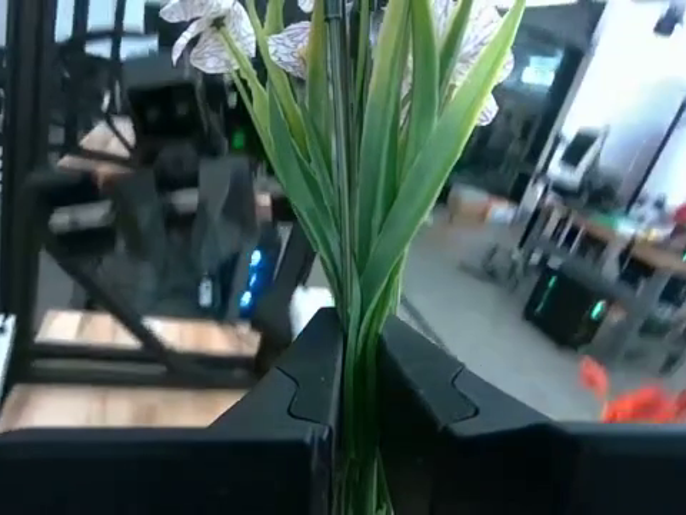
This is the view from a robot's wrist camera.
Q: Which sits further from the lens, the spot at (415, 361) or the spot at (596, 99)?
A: The spot at (596, 99).
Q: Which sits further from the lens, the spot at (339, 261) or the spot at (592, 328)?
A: The spot at (592, 328).
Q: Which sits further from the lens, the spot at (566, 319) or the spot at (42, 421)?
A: The spot at (566, 319).
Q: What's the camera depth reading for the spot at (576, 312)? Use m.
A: About 3.4 m.
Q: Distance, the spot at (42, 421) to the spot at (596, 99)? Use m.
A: About 5.0 m.
